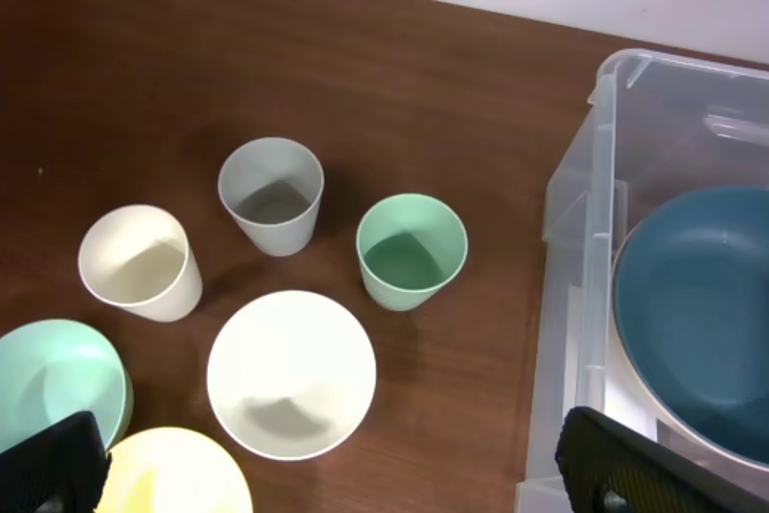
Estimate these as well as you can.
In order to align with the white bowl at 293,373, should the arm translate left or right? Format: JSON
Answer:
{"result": "left"}
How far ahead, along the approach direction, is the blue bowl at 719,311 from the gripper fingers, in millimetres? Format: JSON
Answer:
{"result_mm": 270}
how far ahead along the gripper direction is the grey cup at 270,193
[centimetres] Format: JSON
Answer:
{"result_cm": 33.6}
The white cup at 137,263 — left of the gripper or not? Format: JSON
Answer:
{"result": true}
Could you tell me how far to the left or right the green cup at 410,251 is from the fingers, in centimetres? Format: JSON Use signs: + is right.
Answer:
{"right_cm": 6.3}
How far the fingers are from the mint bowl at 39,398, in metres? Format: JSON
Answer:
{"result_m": 0.373}
